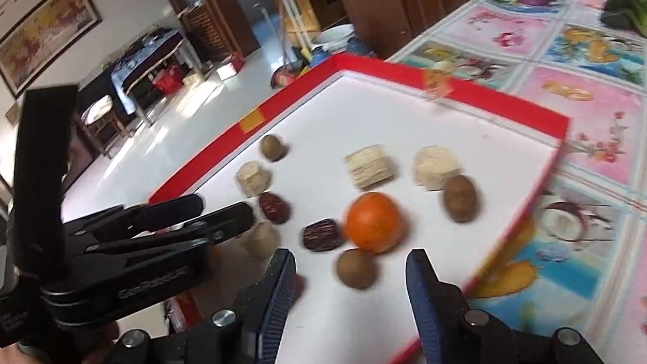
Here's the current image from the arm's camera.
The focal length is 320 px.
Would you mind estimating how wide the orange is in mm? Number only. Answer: 31
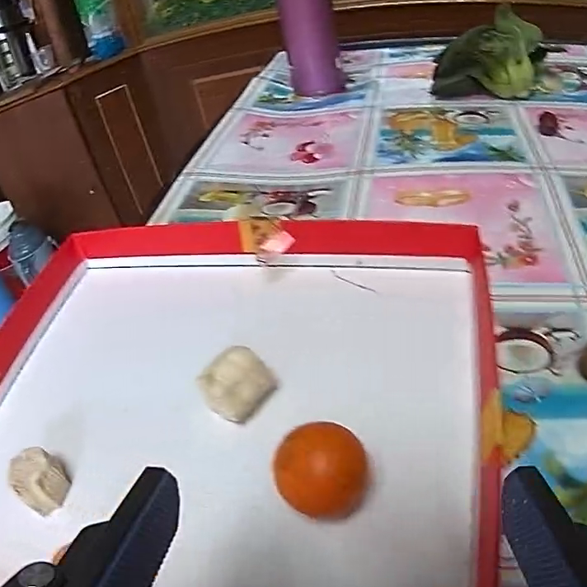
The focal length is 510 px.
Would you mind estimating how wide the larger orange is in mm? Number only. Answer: 32
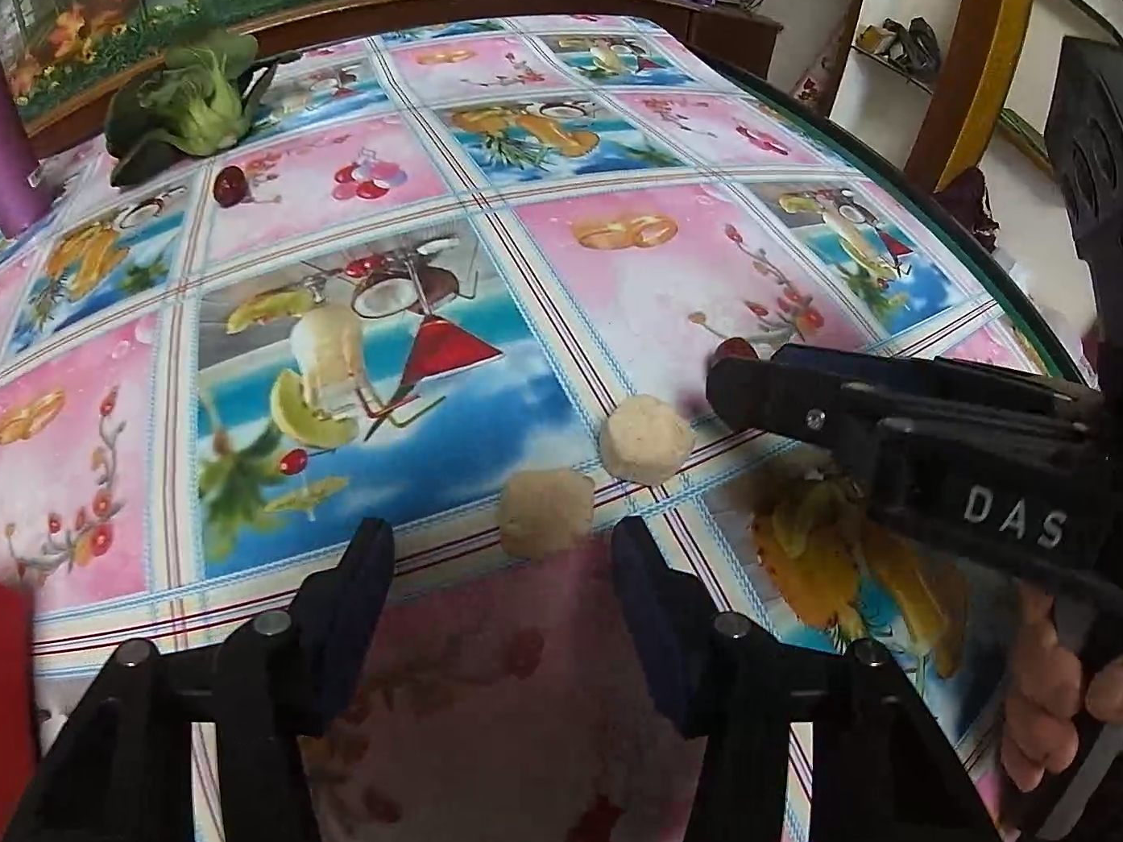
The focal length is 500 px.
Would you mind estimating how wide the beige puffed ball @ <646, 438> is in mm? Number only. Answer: 24
